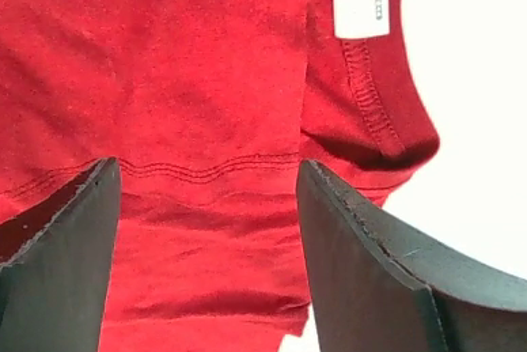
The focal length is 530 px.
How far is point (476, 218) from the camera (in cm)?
31.7
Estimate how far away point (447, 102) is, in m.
0.27
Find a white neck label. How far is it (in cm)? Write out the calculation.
Location: (361, 6)
Edge pixels: (333, 5), (390, 5)
Size in pixels = 390 − 333 = 57 px
Real size ≈ 2.5 cm
Depth = focal length × real size / size in pixels = 530 × 2.5 / 57 = 23.2 cm
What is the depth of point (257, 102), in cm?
23.3
